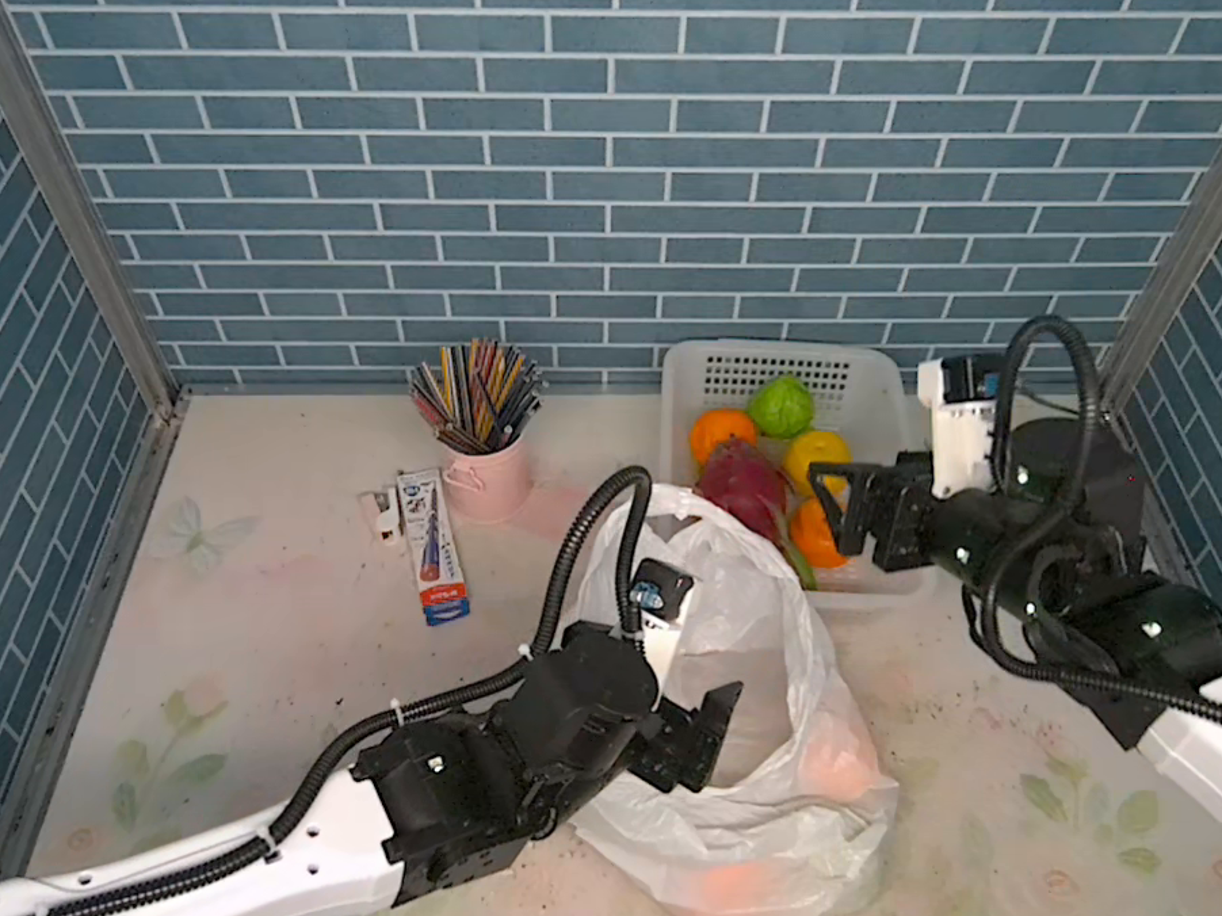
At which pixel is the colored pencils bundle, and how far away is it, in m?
(476, 396), 1.055 m
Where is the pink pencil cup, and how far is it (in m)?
(491, 487), 1.050 m
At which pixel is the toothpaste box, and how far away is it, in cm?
(431, 535), 107.9 cm
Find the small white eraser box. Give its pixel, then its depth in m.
(382, 519), 1.084 m
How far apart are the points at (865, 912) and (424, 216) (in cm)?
80.2
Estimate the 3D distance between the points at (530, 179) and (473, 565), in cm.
41.1
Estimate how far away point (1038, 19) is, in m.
0.921
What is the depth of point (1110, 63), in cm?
95.0
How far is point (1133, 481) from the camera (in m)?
0.524
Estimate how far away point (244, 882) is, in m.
0.465
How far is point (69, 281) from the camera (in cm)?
106.9
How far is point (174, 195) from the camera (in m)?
1.060
